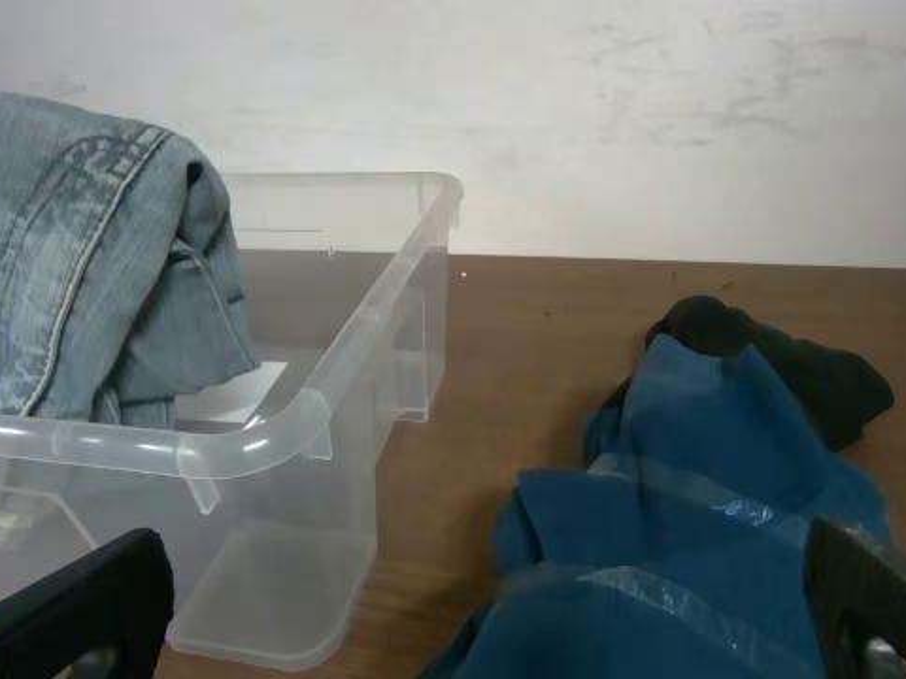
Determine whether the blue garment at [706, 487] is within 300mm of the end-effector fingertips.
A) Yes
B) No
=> A) Yes
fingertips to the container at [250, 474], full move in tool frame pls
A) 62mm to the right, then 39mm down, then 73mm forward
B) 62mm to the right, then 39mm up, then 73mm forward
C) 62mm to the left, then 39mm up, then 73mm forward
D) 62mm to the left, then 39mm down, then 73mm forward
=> D) 62mm to the left, then 39mm down, then 73mm forward
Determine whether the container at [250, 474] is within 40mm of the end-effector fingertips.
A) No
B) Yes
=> A) No
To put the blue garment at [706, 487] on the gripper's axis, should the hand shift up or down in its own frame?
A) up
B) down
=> B) down
